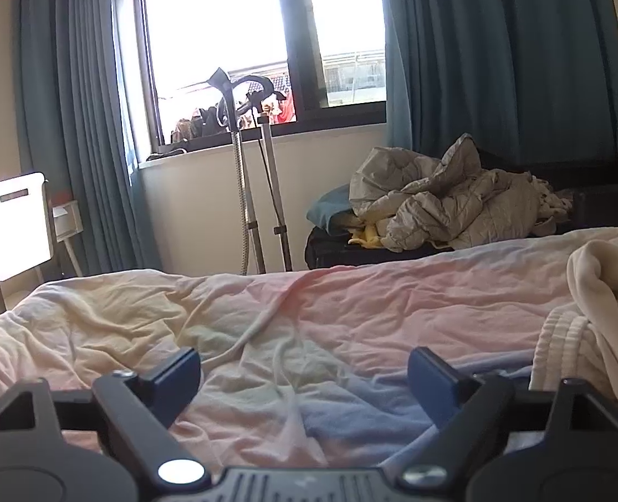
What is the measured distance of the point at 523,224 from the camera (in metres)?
1.176

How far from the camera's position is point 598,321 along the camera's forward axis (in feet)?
0.841

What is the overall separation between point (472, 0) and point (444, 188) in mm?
930

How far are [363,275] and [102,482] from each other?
1.974ft

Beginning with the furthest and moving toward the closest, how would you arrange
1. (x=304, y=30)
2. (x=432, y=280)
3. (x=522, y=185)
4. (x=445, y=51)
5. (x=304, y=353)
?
(x=304, y=30), (x=445, y=51), (x=522, y=185), (x=432, y=280), (x=304, y=353)

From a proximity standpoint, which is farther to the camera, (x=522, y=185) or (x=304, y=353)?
(x=522, y=185)

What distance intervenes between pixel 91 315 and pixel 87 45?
168.8cm

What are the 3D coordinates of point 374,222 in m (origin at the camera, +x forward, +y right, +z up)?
(1.395, 0.223, 0.097)

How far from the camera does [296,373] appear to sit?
425 mm

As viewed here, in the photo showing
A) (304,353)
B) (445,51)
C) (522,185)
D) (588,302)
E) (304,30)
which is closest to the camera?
(588,302)

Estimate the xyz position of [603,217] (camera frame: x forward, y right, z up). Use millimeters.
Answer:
(1007, 881, 102)

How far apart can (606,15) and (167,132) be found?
7.617 feet

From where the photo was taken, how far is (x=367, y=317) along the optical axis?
0.537 meters

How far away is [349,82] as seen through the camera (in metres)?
1.822

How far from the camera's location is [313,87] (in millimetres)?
1806

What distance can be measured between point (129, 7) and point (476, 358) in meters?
2.189

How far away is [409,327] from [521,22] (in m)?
1.667

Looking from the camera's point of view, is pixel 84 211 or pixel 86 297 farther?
pixel 84 211

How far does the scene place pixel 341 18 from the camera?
1.728 meters

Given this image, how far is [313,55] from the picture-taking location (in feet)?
5.792

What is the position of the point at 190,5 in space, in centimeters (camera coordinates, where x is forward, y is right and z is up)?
(178.9, -60.1, 125.9)

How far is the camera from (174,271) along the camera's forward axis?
1.976 meters

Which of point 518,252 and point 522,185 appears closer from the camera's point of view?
point 518,252
